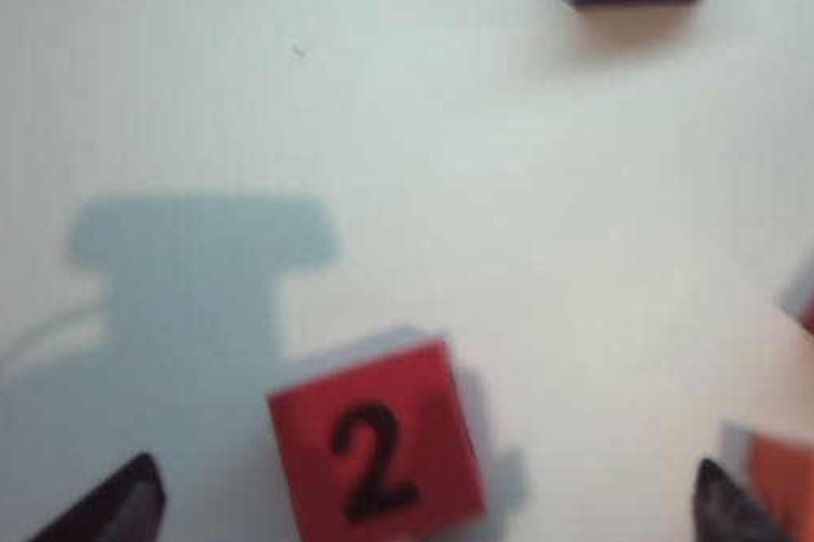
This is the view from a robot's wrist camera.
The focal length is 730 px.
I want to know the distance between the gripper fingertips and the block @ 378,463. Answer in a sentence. Distance from the claw tips to the block @ 378,463 is estimated at 4.7 in.
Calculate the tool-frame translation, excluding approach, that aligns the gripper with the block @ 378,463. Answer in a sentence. To line the gripper up with the block @ 378,463 in its own frame, it should move 0.9 in left and 3.4 in down.
